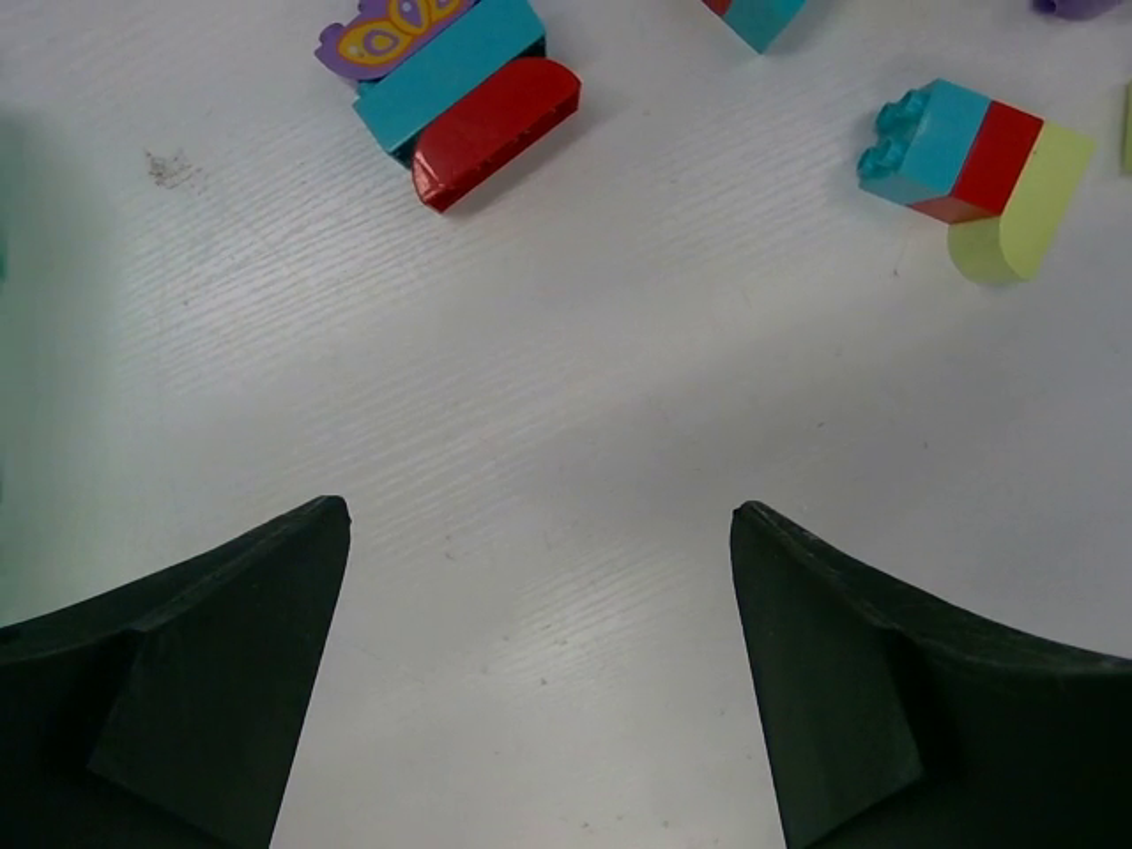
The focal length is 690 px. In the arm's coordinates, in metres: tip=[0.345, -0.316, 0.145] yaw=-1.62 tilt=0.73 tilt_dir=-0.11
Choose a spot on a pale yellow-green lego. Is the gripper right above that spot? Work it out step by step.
Pale yellow-green lego: at (1003, 248)
Going straight down, the gripper lands at: (528, 432)
Offset right in the picture ≈ 0.157 m
Offset up in the picture ≈ 0.067 m
Picture right, in the arm's axes = (cos(yaw), sin(yaw)) = (cos(-1.62), sin(-1.62)) = (-0.049, -0.999)
Picture up, in the arm's axes = (-sin(yaw), cos(yaw)) = (0.999, -0.049)
Move = offset right · picture right + offset up · picture up = 0.157 · (-0.049, -0.999) + 0.067 · (0.999, -0.049) = (0.059, -0.160) m
New position = tip + move = (0.345, -0.316) + (0.059, -0.160) = (0.404, -0.476) m
Length of the move = √(0.059² + (-0.160)²) = 0.171 m
Lined up (within 0.02 m)? 0.171 ≥ 0.02, so no
